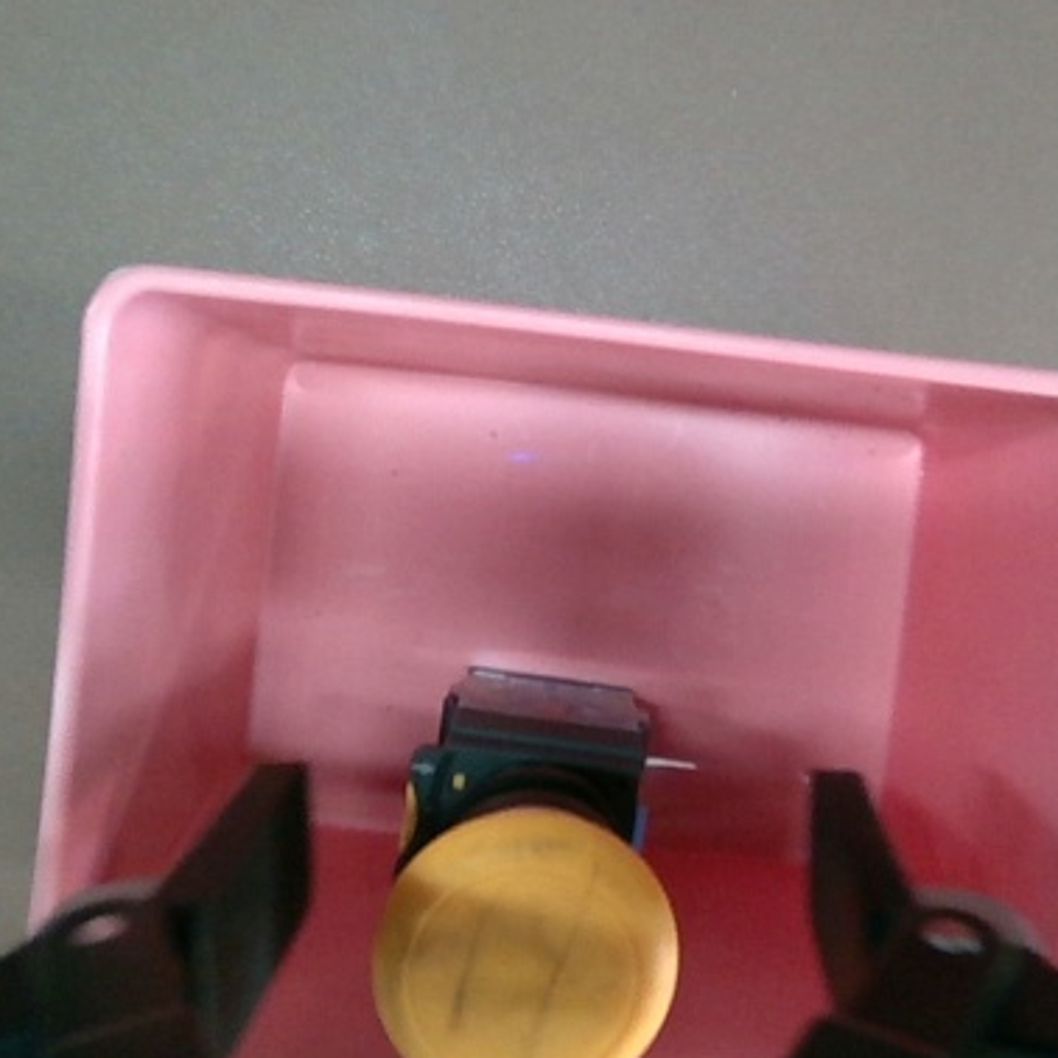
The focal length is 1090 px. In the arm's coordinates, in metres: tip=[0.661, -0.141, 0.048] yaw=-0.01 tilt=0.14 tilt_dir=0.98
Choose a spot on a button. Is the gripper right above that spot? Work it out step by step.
Button: pixel (527, 958)
Where the gripper would land: (568, 815)
Error right in the picture: about -0.005 m
Error up in the picture: about -0.006 m
Picture right, in the arm's axes = (cos(yaw), sin(yaw)) = (cos(-0.01), sin(-0.01)) = (1.000, -0.010)
Picture up, in the arm's axes = (-sin(yaw), cos(yaw)) = (0.010, 1.000)
Move = error right * picture right + error up * picture up = -0.005 * (1.000, -0.010) + (-0.006) * (0.010, 1.000) = (-0.005, -0.006) m
Target = tip + move = (0.661, -0.141) + (-0.005, -0.006) = (0.656, -0.147) m
Distance to move = sqrt((-0.005)^2 + (-0.006)^2) = 0.008 m
Lined up (within 0.02 m)? 0.008 < 0.02, so yes
